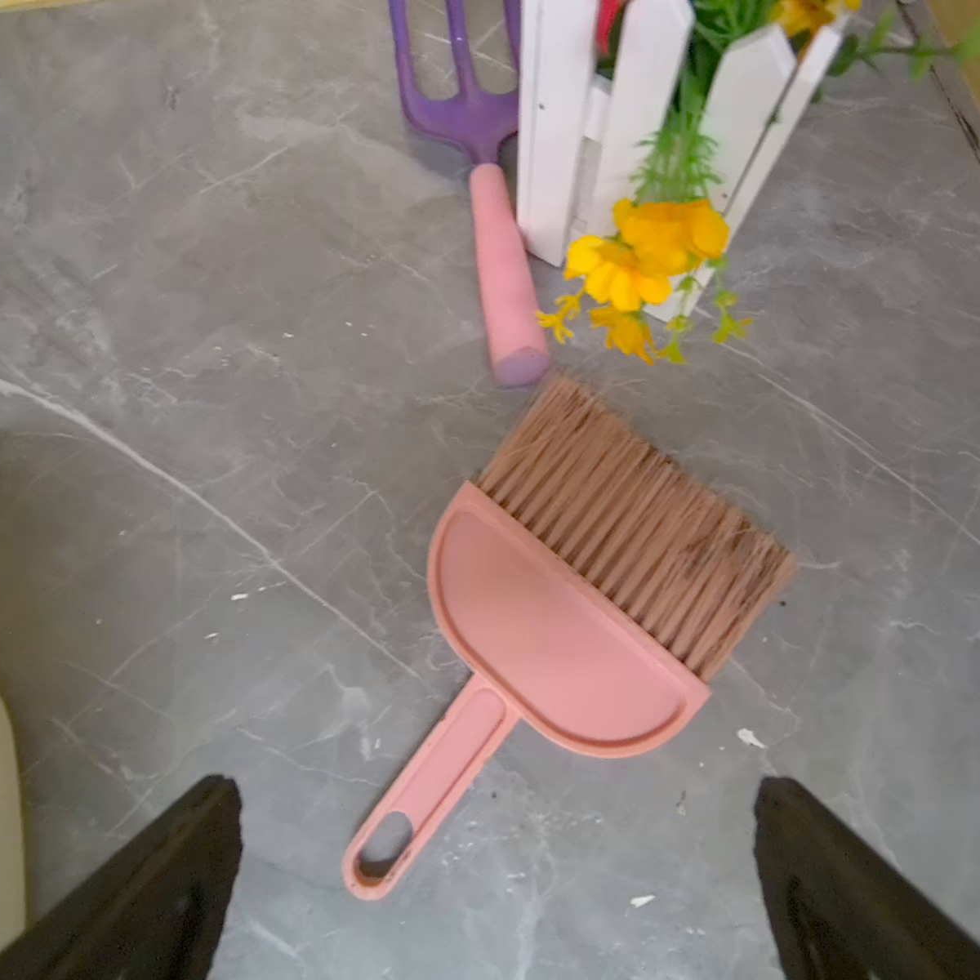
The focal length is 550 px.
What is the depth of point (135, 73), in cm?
31.1
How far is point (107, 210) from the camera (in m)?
0.286
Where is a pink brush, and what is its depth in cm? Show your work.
Pixel: (603, 580)
Endpoints: (351, 890), (681, 470)
Size in pixels = sqrt((681 - 351)^2 + (890 - 470)^2) = 534 px
True size: about 19.8 cm
Distance = focal length * true size / size in pixels = 550 * 19.8 / 534 = 20.4 cm
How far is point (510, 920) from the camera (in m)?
0.197
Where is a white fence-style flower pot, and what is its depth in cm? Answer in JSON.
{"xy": [587, 120], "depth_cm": 20.2}
